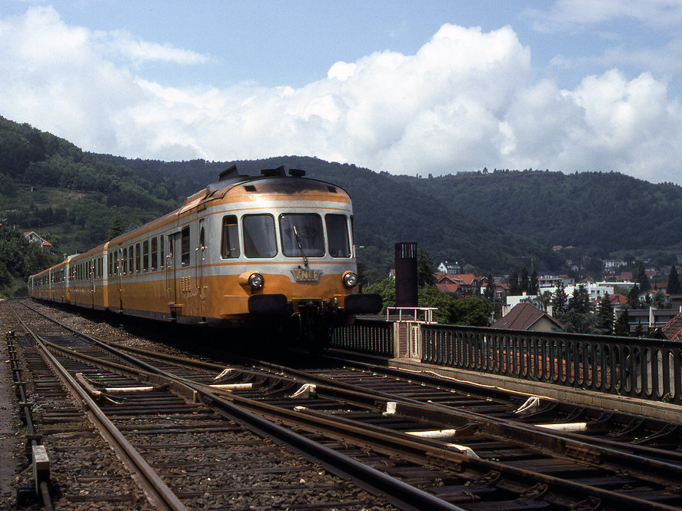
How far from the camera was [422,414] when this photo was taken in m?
8.72

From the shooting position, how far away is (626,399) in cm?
936

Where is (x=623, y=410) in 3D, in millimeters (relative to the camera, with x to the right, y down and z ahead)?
(3195, 1758, 9379)

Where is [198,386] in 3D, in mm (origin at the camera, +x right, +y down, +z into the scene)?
(-1936, 1789, 11309)

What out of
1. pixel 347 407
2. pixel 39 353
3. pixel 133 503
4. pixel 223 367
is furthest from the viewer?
pixel 39 353

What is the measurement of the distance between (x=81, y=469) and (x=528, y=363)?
272 inches

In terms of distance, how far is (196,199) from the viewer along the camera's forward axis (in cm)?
1688

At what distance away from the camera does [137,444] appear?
778cm

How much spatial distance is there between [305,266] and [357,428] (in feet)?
23.6

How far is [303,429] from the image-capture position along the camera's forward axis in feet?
27.5

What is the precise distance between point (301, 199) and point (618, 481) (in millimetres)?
9795

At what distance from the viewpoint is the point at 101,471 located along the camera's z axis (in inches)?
266

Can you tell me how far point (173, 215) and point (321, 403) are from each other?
29.7 ft

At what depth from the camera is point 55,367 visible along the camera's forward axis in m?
15.1

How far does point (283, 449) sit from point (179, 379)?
16.5 feet

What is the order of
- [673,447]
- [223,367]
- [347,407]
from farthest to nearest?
[223,367]
[347,407]
[673,447]

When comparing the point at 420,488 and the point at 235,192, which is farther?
the point at 235,192

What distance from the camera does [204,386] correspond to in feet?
37.5

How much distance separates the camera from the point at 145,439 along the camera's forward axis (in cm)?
810

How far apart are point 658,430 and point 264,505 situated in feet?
13.5

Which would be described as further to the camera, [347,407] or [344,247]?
[344,247]

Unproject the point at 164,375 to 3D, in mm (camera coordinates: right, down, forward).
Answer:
(-2669, 1819, 12602)
